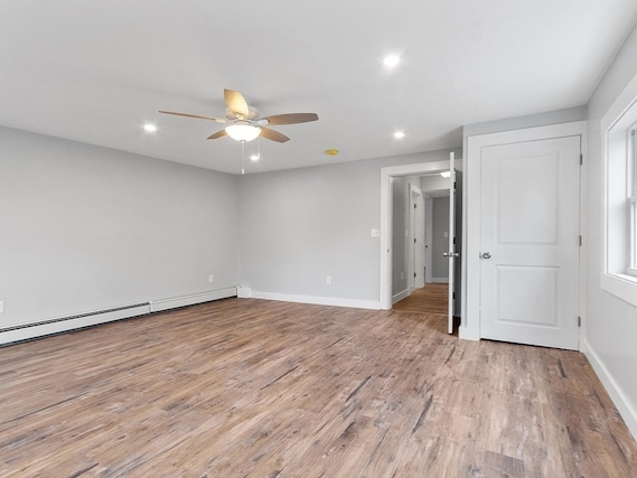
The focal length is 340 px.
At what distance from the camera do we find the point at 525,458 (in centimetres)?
170

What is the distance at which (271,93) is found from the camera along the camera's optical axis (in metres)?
2.87

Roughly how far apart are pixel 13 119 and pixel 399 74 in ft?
12.6

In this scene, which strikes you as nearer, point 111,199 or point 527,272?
point 527,272

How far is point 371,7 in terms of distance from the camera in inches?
71.3

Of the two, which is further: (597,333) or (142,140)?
(142,140)

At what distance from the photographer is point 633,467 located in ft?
5.35

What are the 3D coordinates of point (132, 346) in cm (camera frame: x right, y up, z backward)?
(-196, -113, -356)

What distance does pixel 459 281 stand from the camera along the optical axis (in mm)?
4670

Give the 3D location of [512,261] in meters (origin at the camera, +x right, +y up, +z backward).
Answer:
(2.03, -0.23, -3.50)

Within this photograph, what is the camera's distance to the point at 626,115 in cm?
217

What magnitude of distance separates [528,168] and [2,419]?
186 inches

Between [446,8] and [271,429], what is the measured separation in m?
2.57

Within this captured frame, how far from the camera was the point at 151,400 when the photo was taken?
2358 millimetres

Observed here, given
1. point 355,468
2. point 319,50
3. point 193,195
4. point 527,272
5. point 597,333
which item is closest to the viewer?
point 355,468

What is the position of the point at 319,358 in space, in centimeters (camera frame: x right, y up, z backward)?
(1, -112, -314)

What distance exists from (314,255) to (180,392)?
3.57 meters

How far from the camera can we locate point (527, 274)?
135 inches

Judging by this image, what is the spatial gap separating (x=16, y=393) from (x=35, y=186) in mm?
2531

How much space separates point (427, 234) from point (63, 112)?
790 centimetres

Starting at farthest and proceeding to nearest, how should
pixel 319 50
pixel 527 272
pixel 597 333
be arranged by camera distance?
pixel 527 272 > pixel 597 333 > pixel 319 50

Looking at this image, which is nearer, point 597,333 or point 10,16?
point 10,16

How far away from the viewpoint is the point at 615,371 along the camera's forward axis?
2284 millimetres
